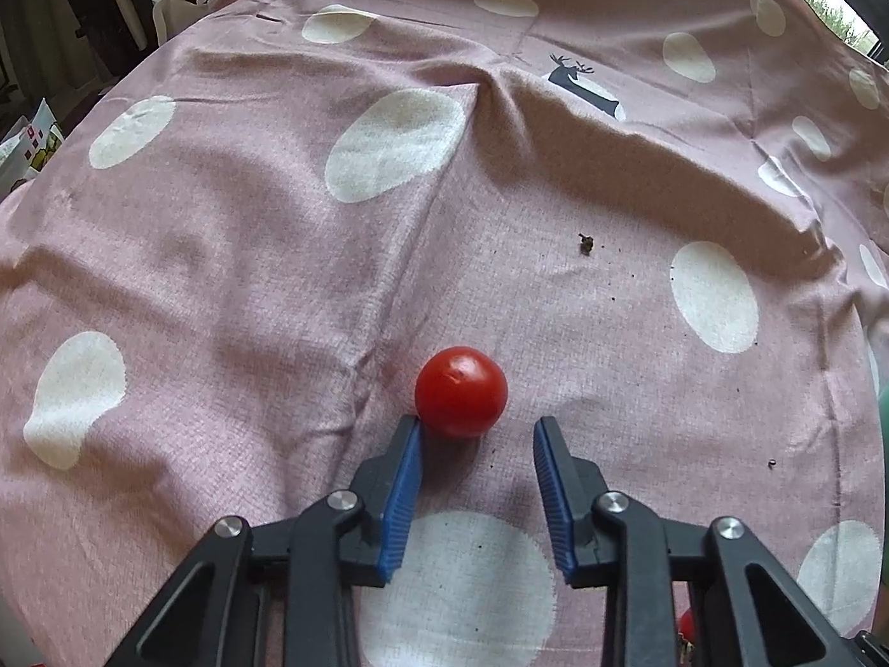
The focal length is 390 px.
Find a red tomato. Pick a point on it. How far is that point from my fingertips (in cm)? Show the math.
Where the fingertips would meet: pixel (485, 431), depth ≈ 13.1 cm
Red tomato: pixel (461, 391), depth ≈ 10.8 cm
Forward = object depth - fingertip depth = 10.8 - 13.1 = -2.3 cm
Right of the fingertips ≈ -0.7 cm
Down from the fingertips ≈ -1.8 cm
Total distance = √(forward² + right² + down²) = √((-2.3)² + (-0.7)² + (-1.8)²) = 3.0 cm
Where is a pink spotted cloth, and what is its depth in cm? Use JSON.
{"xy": [362, 170], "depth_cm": 14.8}
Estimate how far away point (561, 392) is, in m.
0.143
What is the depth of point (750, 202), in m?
0.189
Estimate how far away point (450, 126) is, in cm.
15.0
